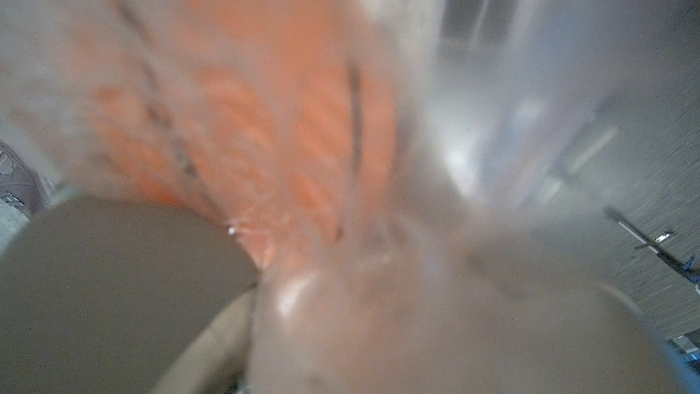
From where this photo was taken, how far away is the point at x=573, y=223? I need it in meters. 1.42
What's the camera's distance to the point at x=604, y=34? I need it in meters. 0.51
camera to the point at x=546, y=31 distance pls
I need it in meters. 0.51
